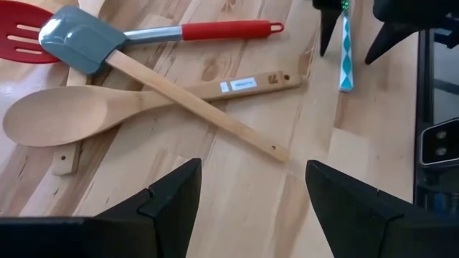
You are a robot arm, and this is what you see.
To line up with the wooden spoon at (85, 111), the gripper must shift left.
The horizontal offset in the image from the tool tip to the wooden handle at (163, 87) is 3 inches left.
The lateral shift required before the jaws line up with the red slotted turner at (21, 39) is 9 inches left.
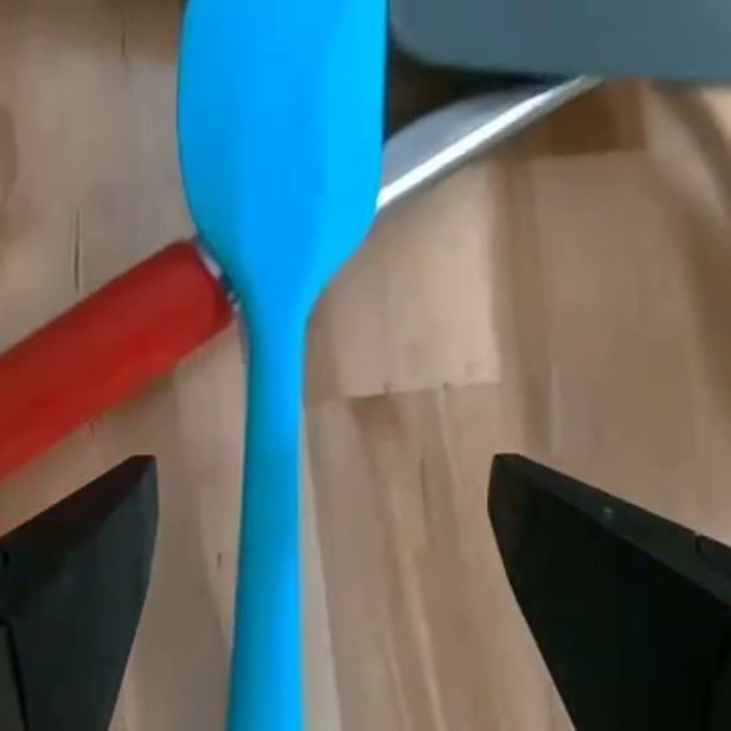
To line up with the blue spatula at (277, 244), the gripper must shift left.
